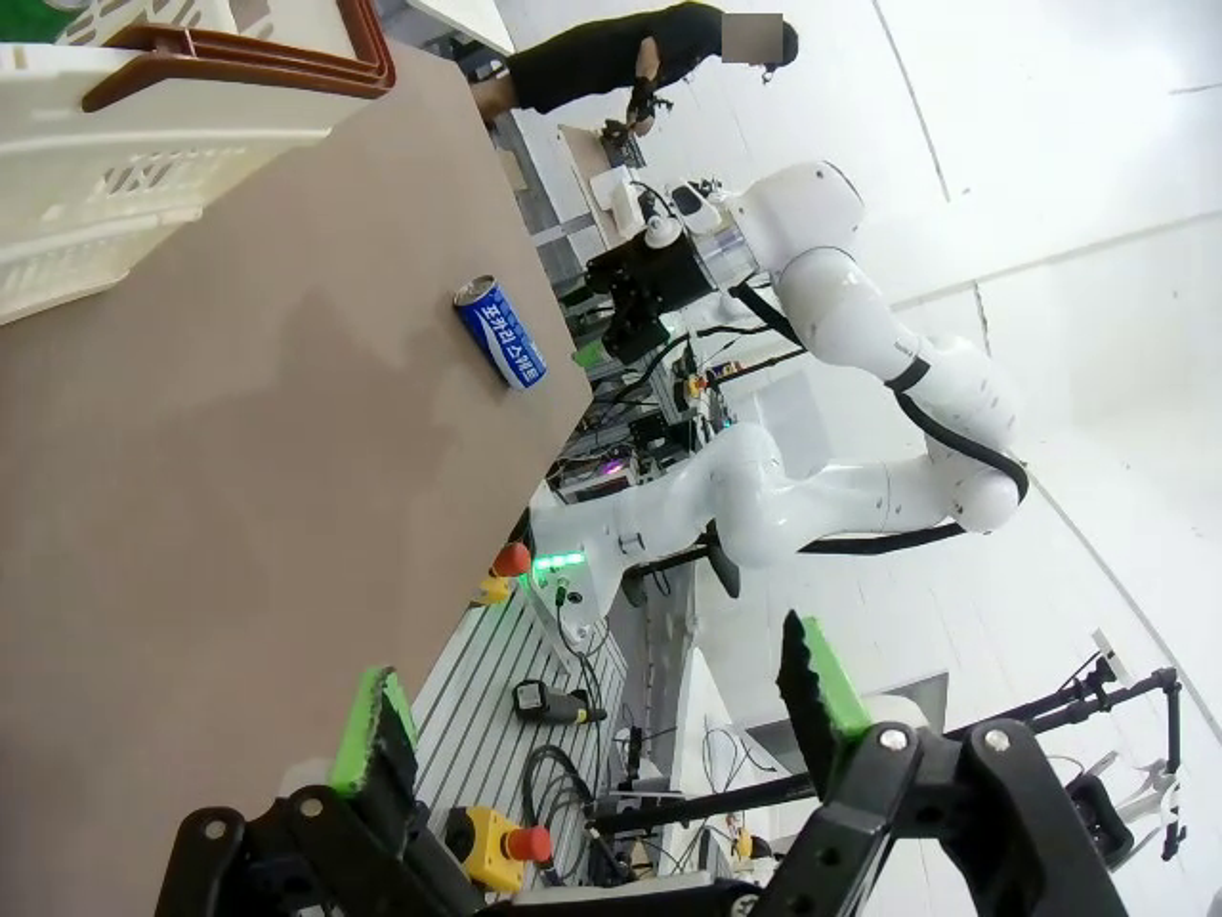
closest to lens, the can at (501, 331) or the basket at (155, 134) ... the basket
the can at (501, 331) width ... 5.6 cm
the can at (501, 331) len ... 14.2 cm
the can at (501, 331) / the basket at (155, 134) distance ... 58.6 cm
